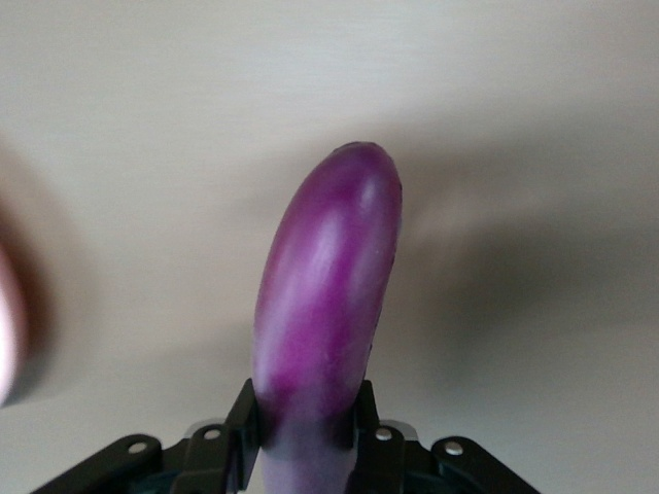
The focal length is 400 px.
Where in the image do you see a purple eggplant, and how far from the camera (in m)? column 324, row 298, 0.11 m
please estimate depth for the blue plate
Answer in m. Not in this picture
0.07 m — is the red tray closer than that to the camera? Red tray not found
